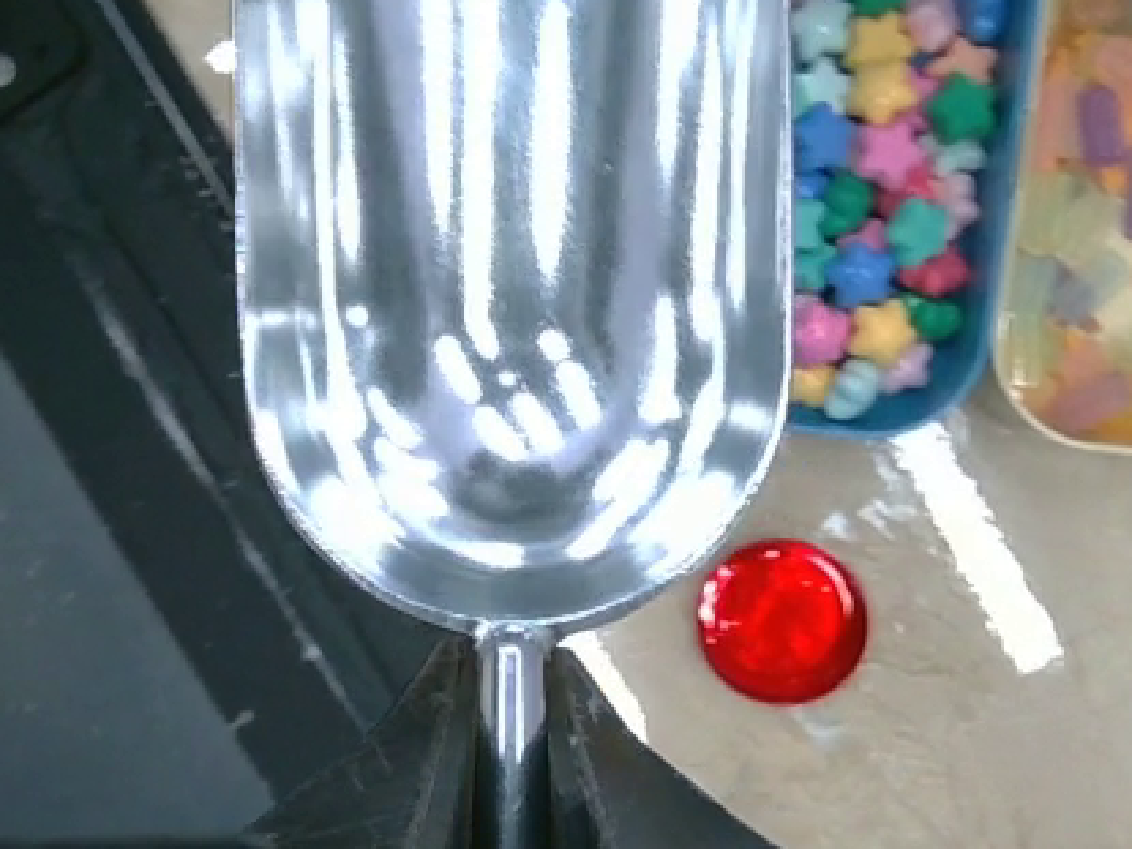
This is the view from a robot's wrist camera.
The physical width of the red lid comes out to 2.5 inches.
